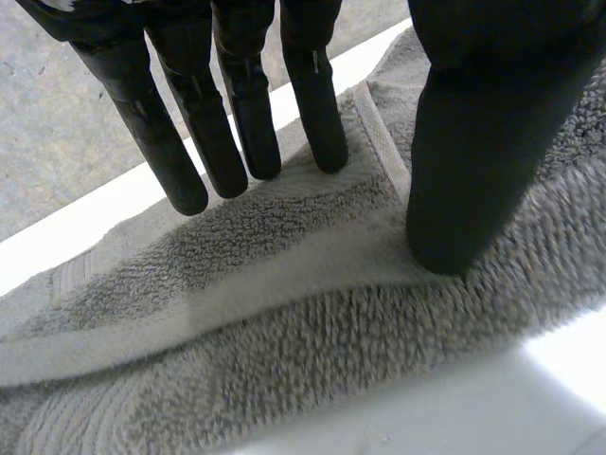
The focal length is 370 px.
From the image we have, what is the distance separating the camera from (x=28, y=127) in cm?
46.3

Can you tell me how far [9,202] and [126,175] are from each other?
151mm

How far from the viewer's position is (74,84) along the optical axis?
0.46 m

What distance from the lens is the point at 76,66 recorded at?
458mm

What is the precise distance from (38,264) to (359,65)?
0.44 m

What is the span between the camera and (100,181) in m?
0.52

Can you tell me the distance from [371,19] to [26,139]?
0.52 meters

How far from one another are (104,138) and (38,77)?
0.10 meters

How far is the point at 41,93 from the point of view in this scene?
45.5 cm

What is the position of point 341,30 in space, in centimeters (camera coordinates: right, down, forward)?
(5.7, -30.4, 56.1)

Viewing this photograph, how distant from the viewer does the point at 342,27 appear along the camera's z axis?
559mm

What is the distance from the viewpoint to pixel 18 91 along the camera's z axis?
1.464 feet

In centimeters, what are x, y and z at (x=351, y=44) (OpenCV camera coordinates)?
(7.4, -28.9, 57.3)

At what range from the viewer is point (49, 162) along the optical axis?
19.12 inches

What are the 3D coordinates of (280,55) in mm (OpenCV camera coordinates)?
(-34, -256, 541)

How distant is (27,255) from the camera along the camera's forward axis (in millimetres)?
391
